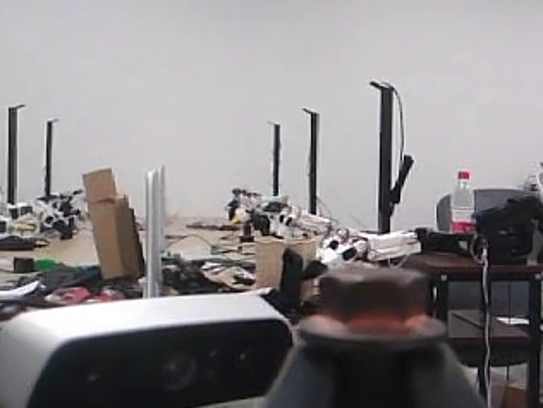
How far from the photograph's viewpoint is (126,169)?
4821 millimetres

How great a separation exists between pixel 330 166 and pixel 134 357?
4.67m

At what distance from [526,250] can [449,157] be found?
2796 mm

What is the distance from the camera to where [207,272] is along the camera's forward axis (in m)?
2.40

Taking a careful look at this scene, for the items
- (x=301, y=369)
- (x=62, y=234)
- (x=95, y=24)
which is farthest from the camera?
(x=95, y=24)

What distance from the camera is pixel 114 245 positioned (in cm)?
236.5

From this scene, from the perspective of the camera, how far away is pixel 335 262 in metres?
2.12

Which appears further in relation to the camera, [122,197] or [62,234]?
[62,234]

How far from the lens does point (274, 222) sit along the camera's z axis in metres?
3.48

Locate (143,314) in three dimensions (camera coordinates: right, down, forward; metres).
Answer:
(-0.031, 0.027, 0.213)

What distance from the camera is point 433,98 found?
490.0 centimetres

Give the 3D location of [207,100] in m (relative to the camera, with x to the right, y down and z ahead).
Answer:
(-0.363, -0.587, 4.834)

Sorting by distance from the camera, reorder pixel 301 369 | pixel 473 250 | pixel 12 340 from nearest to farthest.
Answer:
pixel 301 369 < pixel 12 340 < pixel 473 250

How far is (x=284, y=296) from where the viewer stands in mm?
2055

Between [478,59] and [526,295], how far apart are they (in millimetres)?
2922

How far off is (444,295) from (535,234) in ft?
0.99

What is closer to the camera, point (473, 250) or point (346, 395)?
point (346, 395)

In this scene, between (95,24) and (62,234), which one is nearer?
(62,234)

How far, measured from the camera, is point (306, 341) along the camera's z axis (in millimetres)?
114

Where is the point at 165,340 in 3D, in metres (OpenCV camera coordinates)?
(-0.025, 0.032, 0.207)

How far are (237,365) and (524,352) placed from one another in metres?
2.19

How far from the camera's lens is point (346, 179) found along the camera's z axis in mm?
4856

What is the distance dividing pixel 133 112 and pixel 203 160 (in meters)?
0.47
